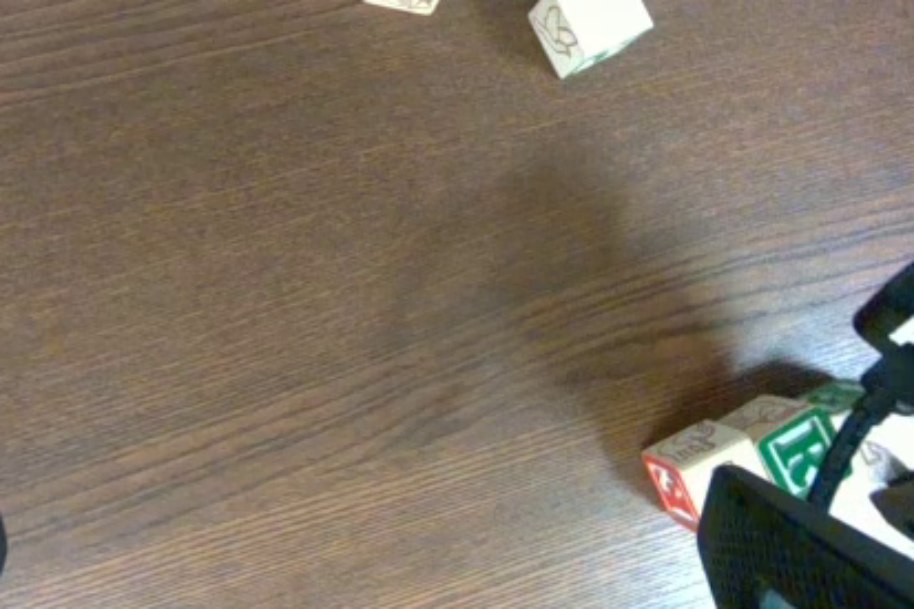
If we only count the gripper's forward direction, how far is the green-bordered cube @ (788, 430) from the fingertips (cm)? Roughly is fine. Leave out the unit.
14
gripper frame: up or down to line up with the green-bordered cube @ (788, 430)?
down
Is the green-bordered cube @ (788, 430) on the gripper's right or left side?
right
